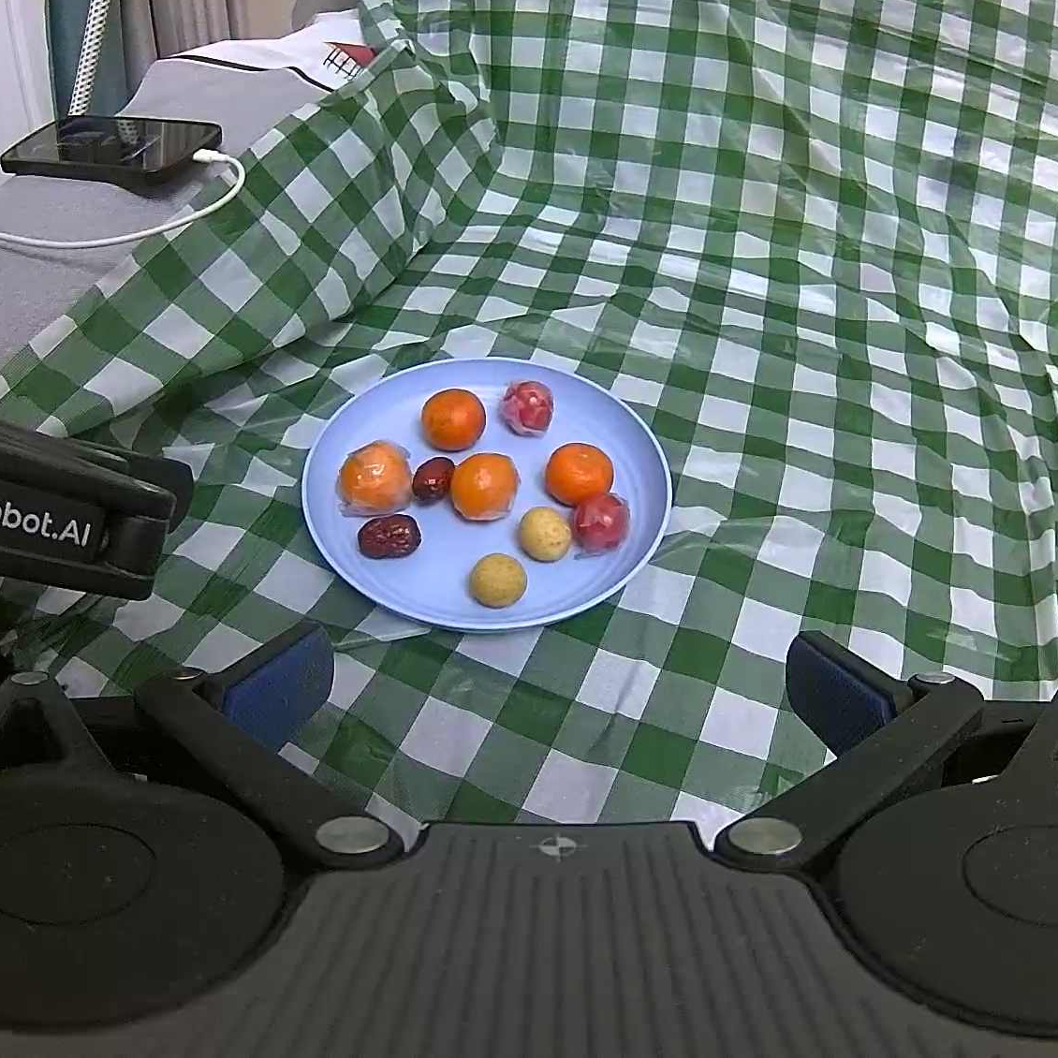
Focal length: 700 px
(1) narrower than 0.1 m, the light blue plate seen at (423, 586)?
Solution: No
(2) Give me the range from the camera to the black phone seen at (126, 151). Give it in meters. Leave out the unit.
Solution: 0.345
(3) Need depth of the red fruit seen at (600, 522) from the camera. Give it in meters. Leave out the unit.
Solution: 0.358
